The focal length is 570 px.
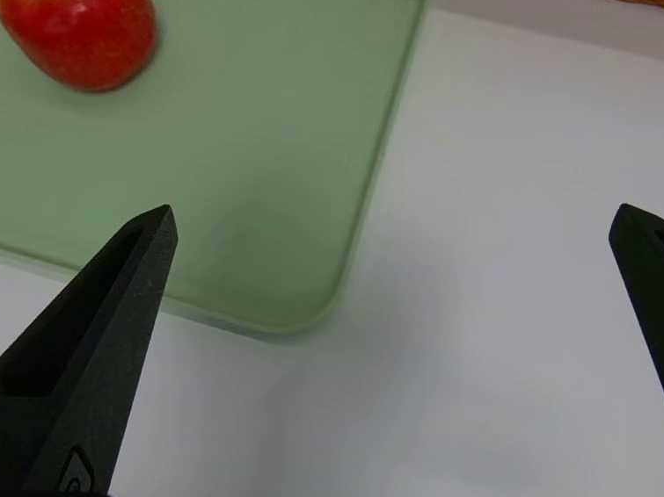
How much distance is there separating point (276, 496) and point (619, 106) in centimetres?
28.7

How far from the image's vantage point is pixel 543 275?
0.985 feet

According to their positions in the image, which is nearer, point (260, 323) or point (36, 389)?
point (36, 389)

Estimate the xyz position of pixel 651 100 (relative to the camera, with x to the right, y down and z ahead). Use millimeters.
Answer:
(188, -88, 331)

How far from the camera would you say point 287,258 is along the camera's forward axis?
30.6 cm

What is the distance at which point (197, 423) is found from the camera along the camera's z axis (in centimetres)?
28.3

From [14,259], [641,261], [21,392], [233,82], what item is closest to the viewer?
[21,392]

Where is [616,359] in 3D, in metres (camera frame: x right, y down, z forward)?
(0.143, 0.056, 0.284)

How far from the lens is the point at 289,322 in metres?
0.295

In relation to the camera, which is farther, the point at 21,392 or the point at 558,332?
the point at 558,332

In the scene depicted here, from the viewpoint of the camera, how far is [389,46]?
0.348 metres

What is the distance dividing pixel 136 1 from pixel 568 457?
321 millimetres

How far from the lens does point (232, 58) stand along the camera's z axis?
349 mm

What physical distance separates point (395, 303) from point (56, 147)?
21.6 cm

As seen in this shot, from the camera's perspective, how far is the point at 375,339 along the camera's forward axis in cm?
29.3

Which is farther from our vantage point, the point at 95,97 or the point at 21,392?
the point at 95,97

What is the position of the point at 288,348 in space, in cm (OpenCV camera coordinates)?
(-2.2, 5.1, 29.3)

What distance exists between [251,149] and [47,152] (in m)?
0.120

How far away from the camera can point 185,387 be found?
0.289 meters

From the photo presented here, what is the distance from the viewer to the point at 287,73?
0.344 meters

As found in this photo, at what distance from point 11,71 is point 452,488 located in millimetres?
349

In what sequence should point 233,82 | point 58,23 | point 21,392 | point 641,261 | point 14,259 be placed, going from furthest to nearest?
1. point 233,82
2. point 14,259
3. point 58,23
4. point 641,261
5. point 21,392

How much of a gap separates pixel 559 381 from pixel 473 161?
128 mm
